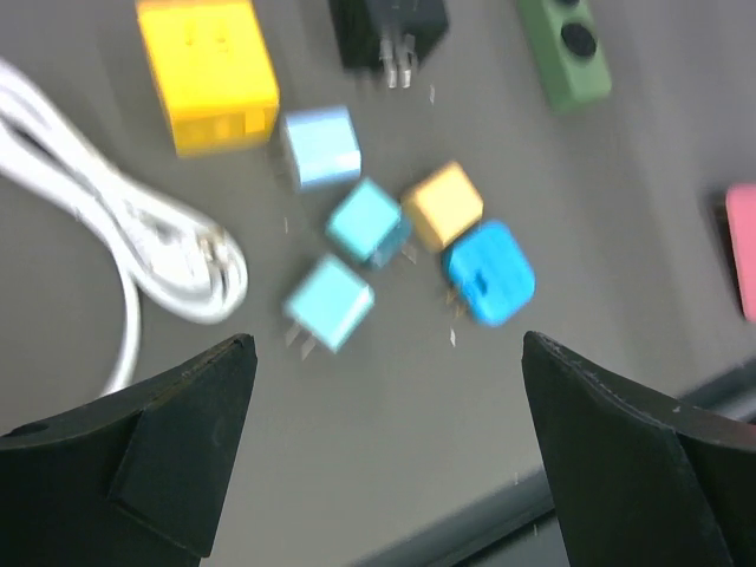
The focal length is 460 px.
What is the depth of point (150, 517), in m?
0.085
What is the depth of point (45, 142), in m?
0.254
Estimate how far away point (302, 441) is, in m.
0.298
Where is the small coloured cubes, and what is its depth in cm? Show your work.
Position in the image: (369, 222)
Edges: (343, 202), (396, 252)
Size in the image = √((396 − 343)² + (252 − 202)²) = 73 px
Physical size ≈ 4.7 cm
Depth = focal length × physical size ÷ size in the image = 460 × 4.7 ÷ 73 = 29.6 cm
